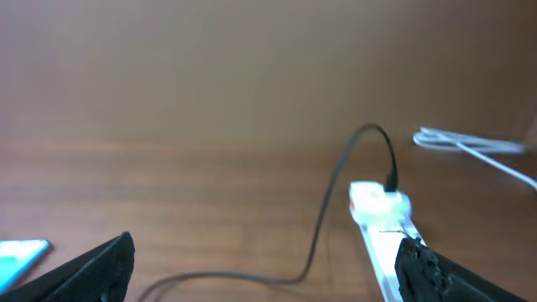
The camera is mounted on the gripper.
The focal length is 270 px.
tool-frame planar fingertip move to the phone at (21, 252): Left: 11.9 in / down: 7.1 in.
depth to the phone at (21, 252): 13.1 in.
